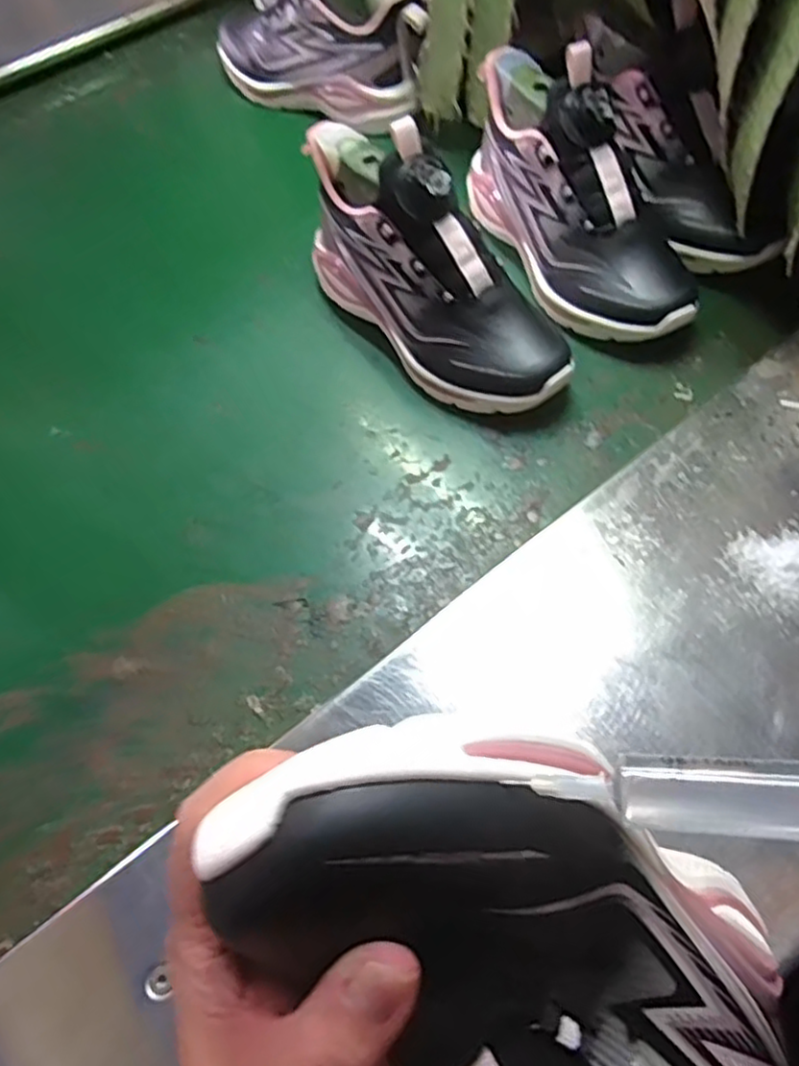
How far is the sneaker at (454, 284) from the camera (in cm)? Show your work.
Edges: (312, 125), (513, 414)
Physical size parallel to the image plane ≈ 26.0 cm
Apparent size = √((513 − 312)² + (414 − 125)²) = 352 px
Focal length ≈ 680 px
Distance = focal length × physical size ÷ apparent size = 680 × 26.0 ÷ 352 = 50.2 cm
